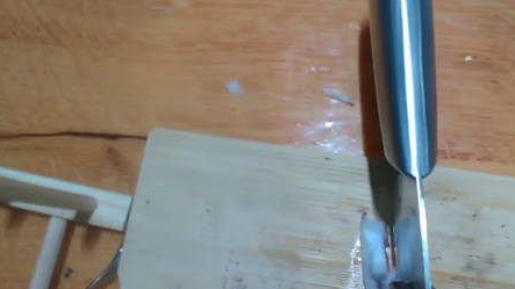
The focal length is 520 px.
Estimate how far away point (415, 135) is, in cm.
18.3
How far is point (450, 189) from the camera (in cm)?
27.0
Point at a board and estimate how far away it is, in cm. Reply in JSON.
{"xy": [240, 262], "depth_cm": 26.8}
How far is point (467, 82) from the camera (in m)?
0.299
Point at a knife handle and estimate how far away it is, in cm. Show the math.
Location: (402, 48)
Opposite edges: (374, 71), (433, 68)
Apparent size = sqrt((433 - 374)^2 + (71 - 68)^2) = 59 px
True size: about 2.1 cm
Distance = focal length * true size / apparent size = 520 * 2.1 / 59 = 18.5 cm
